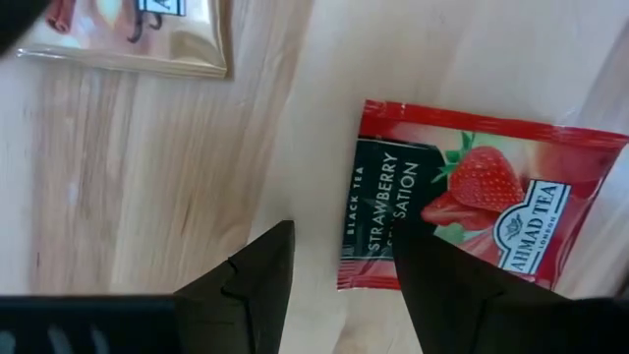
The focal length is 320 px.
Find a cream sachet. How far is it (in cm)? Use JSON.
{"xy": [129, 34], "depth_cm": 8.3}
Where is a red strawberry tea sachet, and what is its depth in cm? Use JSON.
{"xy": [482, 221], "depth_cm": 10.4}
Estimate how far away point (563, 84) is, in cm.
9.2
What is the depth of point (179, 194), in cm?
10.1
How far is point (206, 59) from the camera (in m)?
0.09
